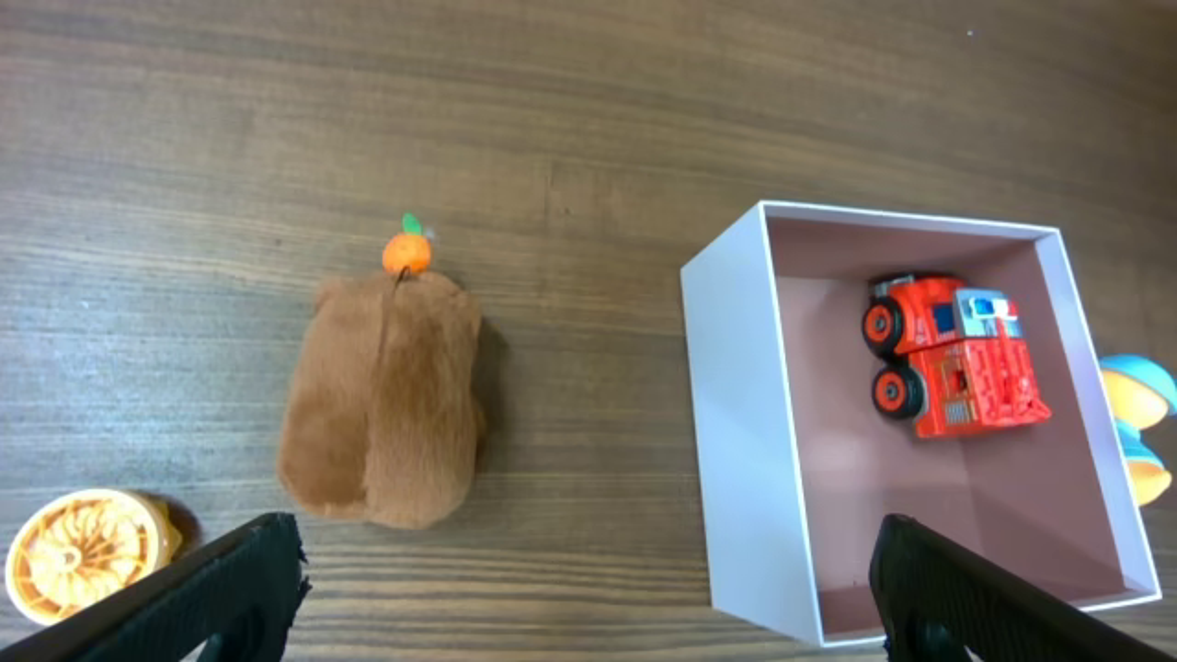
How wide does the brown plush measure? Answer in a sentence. I'd put it at 2.8 inches.
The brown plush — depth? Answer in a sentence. That's 8.3 inches.
